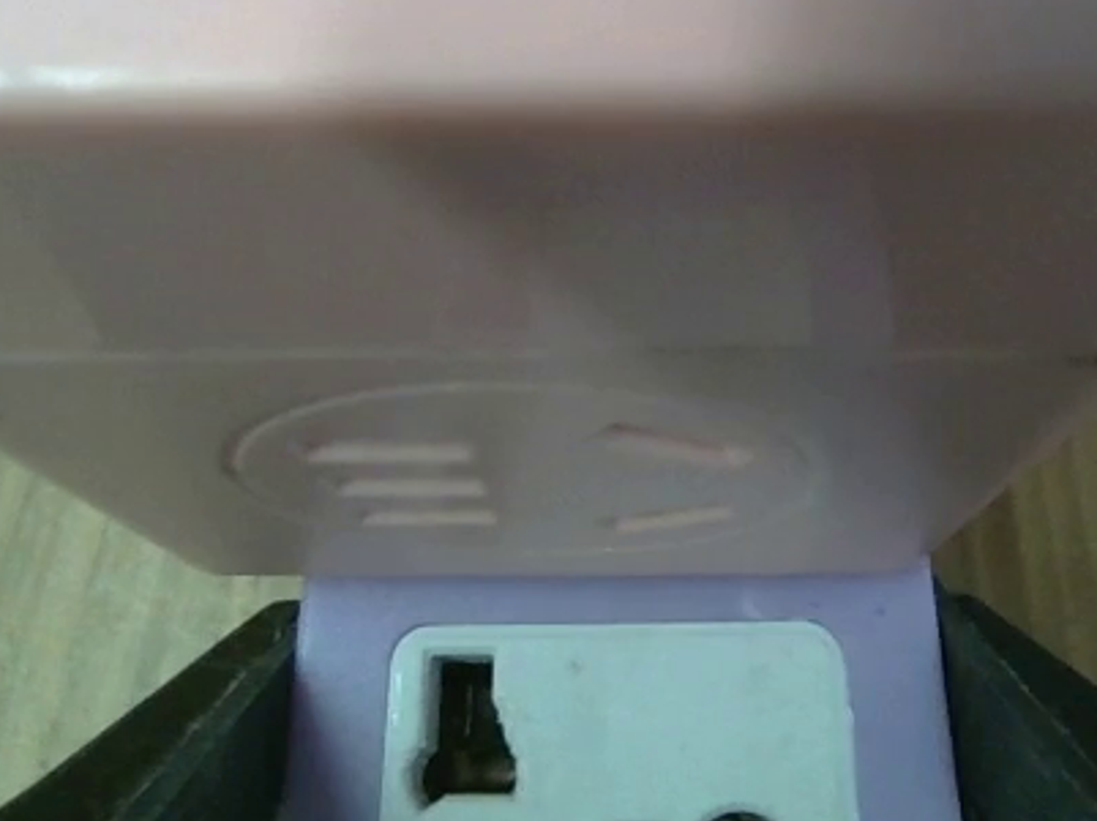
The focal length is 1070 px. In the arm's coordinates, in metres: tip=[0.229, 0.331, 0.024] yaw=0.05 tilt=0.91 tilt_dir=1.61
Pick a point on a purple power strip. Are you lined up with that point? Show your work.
Purple power strip: pixel (877, 617)
Where the gripper would land, going straight down: (623, 660)
Gap right in the image ≈ 0.018 m
Gap up in the image ≈ 0.001 m
Image right, in the arm's axes = (cos(yaw), sin(yaw)) = (cos(0.05), sin(0.05)) = (0.999, 0.050)
Image up, in the arm's axes = (-sin(yaw), cos(yaw)) = (-0.050, 0.999)
Move = gap right × image right + gap up × image up = 0.018 × (0.999, 0.050) + 0.001 × (-0.050, 0.999) = (0.018, 0.002) m
New position = tip + move = (0.229, 0.331) + (0.018, 0.002) = (0.247, 0.333) m
Length of the move = √(0.018² + 0.002²) = 0.018 m
Lined up (within 0.02 m)? 0.018 < 0.02, so yes
